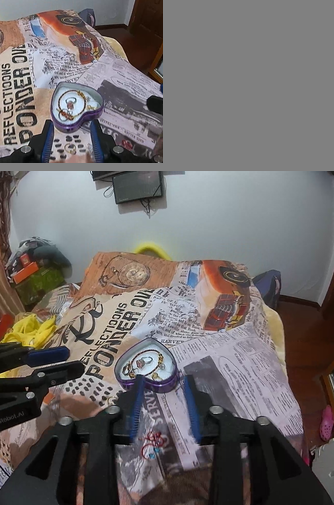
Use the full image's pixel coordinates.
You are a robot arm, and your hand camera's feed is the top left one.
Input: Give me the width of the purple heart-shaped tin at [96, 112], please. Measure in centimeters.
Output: 9.6
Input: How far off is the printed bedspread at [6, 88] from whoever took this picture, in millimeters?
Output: 282
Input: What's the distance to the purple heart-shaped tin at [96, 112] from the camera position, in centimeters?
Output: 24.1
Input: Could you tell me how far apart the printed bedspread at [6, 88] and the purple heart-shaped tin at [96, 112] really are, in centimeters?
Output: 20.1
